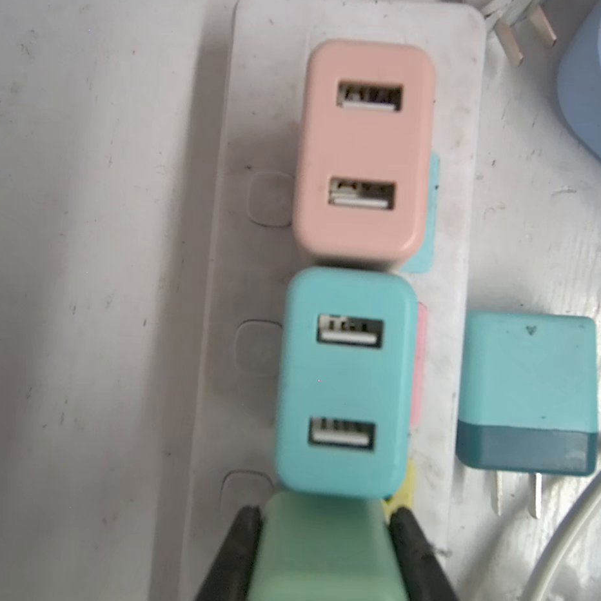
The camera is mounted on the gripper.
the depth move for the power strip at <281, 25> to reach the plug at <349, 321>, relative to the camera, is closer
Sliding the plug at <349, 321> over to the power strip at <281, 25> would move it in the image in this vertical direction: up.
